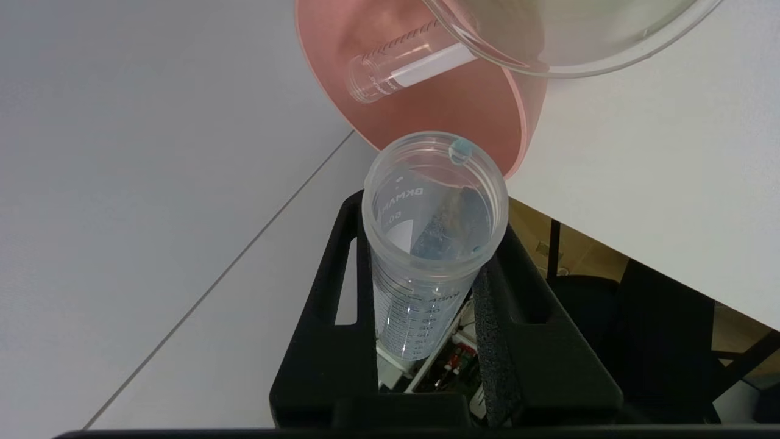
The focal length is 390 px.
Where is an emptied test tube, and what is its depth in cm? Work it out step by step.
Location: (426, 52)
Endpoints: (397, 37), (416, 83)
Apparent size = √((416 - 397)² + (83 - 37)²) = 50 px
True size ≈ 2.7 cm
Depth = focal length · true size / apparent size = 390 · 2.7 / 50 = 21.1 cm
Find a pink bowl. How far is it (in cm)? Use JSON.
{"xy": [478, 102], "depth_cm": 26.1}
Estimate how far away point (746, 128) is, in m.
0.190
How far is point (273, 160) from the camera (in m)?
0.354
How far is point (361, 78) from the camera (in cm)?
25.0
